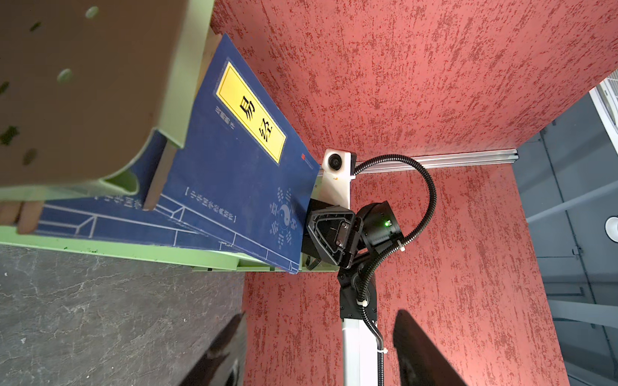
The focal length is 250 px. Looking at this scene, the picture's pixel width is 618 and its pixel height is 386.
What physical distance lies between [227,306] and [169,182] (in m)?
0.721

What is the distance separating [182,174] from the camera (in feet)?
0.504

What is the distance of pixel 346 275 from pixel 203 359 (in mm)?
336

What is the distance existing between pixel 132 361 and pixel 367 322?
1.366 feet

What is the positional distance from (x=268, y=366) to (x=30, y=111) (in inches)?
37.13

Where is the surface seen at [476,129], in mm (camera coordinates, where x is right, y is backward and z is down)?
(484, -700, -173)

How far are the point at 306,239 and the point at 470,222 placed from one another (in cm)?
73.7

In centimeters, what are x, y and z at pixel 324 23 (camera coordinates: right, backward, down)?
(2.7, -41.6, -26.8)

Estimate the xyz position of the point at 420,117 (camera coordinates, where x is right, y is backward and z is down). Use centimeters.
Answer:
(29.6, -65.1, -18.9)

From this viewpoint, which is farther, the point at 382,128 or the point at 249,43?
the point at 382,128

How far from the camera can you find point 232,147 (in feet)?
0.628

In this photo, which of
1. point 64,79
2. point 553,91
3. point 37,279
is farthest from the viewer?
point 553,91

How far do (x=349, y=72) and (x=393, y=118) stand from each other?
0.700 feet

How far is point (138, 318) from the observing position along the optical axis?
0.486m

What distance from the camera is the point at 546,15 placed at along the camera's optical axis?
1.229 ft

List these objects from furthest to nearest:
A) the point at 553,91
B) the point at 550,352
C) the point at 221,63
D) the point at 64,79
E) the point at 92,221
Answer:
the point at 550,352 → the point at 553,91 → the point at 221,63 → the point at 92,221 → the point at 64,79

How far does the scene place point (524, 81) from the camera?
1.676 feet

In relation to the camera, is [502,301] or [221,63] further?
[502,301]

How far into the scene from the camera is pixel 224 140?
7.24 inches

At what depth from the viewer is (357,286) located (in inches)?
15.17

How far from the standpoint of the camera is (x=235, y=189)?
197 millimetres

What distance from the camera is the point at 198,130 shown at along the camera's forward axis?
0.535ft

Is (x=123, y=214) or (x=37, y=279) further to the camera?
(x=37, y=279)
